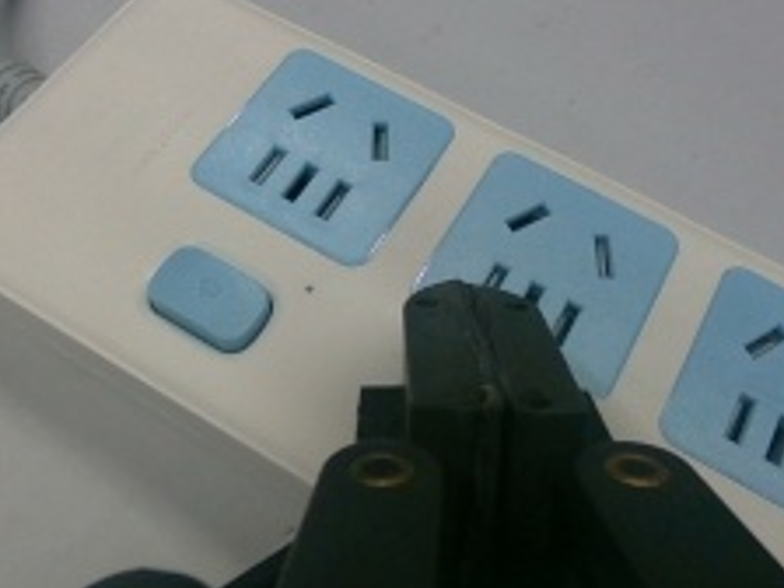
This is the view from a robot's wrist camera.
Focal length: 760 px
Moving your eyes downward from the top of the picture, which do you hit first: the power strip or the blue button seen at <204, 295>?
Answer: the power strip
To shove the power strip toward the middle of the image, which side of it do you press on, right or left?
Answer: left
